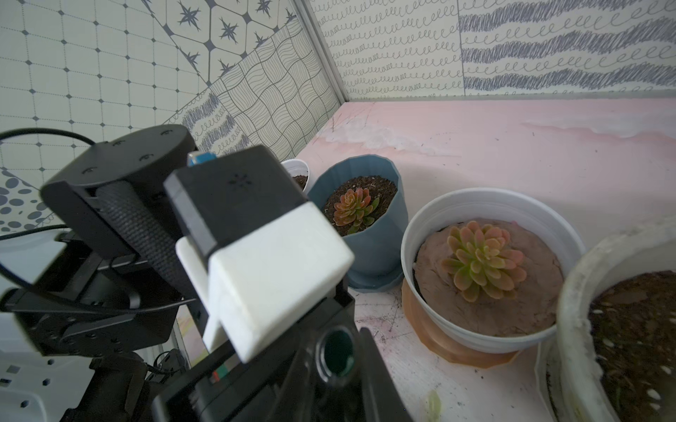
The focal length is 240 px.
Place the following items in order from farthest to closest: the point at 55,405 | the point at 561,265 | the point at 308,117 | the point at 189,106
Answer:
the point at 308,117, the point at 189,106, the point at 55,405, the point at 561,265

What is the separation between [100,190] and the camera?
11.0 centimetres

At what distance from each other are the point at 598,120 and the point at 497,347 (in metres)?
0.388

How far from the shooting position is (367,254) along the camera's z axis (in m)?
0.288

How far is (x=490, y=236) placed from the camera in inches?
8.00

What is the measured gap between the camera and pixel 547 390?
0.209m

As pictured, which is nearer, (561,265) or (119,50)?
(561,265)

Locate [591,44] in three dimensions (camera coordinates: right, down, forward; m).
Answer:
(0.394, -0.231, 0.361)

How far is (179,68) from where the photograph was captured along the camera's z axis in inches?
20.06

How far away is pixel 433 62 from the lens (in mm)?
534

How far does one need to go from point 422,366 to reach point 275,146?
0.619 m

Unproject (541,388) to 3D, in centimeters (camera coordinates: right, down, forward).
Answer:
(18.4, 15.1, 21.0)

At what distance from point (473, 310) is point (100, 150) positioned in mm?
278

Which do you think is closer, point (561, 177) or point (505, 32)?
point (561, 177)

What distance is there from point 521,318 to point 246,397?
0.202 meters

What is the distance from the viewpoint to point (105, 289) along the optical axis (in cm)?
15.2

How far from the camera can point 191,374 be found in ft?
0.322

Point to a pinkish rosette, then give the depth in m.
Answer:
[484,263], 0.191 m
